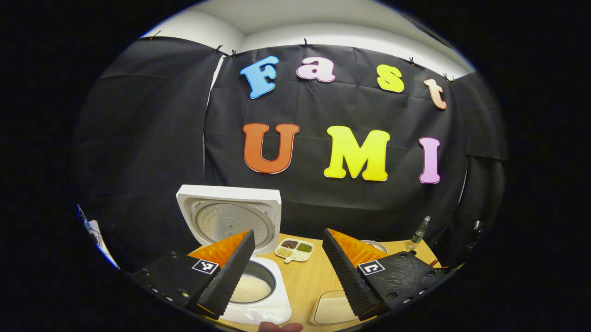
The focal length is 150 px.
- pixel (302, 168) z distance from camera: 72.1 centimetres
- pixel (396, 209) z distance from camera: 62.5 centimetres
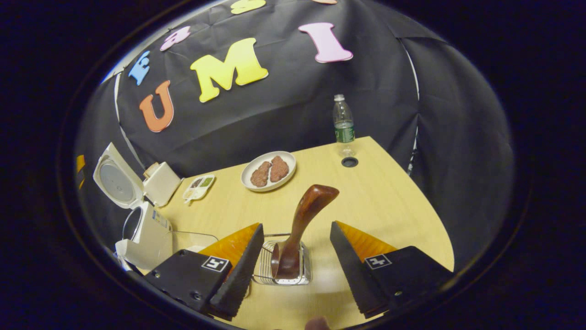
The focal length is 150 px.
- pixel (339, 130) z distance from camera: 39.6 centimetres
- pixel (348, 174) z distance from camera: 37.8 centimetres
